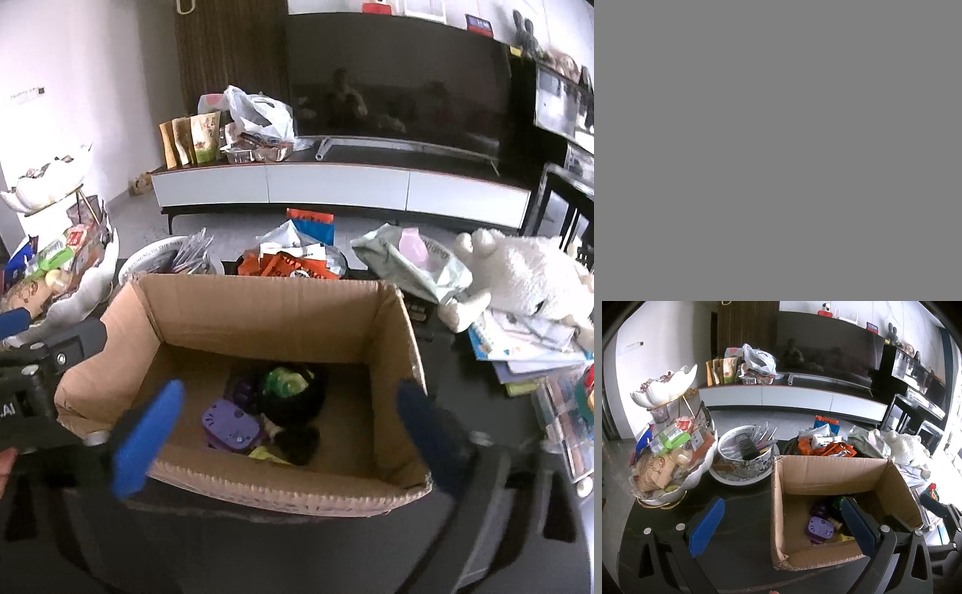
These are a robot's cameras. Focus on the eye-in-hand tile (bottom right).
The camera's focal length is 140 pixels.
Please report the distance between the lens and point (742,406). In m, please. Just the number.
1.226
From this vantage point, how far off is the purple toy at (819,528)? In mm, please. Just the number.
233
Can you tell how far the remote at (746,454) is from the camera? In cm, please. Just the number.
28.4
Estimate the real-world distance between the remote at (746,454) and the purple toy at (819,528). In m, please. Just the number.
0.210
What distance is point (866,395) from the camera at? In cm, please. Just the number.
116.4
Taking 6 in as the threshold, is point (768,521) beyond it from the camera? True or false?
true
